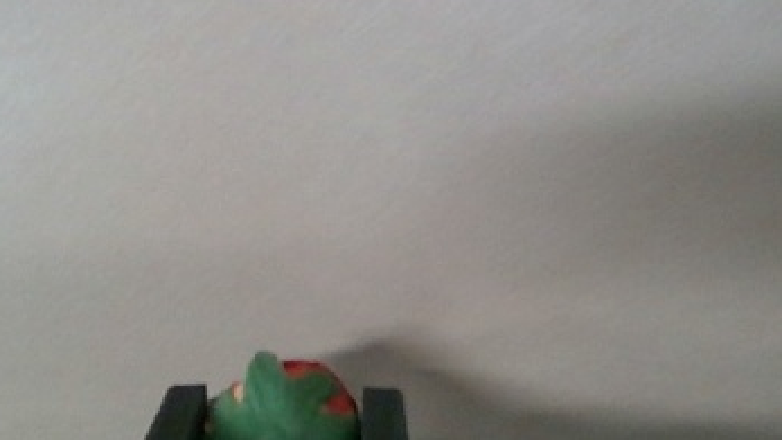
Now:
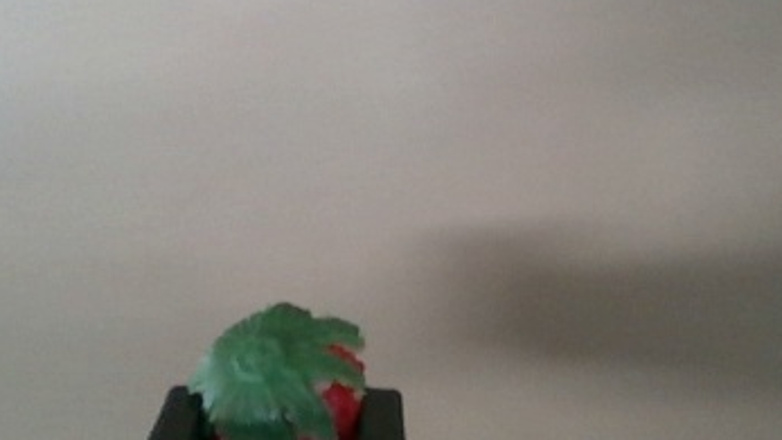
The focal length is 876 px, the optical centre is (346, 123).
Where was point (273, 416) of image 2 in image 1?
moved
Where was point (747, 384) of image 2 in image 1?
out of view
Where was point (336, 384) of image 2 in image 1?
moved
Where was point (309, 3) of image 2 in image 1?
out of view
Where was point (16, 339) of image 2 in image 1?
out of view
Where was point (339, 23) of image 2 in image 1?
out of view
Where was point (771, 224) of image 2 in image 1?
out of view
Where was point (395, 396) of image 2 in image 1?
on the gripper
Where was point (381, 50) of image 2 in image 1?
out of view
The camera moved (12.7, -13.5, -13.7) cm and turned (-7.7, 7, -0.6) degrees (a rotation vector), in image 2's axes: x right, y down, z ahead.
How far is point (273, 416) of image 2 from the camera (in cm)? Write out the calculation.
In image 1: it moved, so can't triangulate
Depth by eye ≈ 14.1 cm
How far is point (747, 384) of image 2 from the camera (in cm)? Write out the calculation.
In image 1: out of view, so can't triangulate
Depth by eye ≈ 20.7 cm
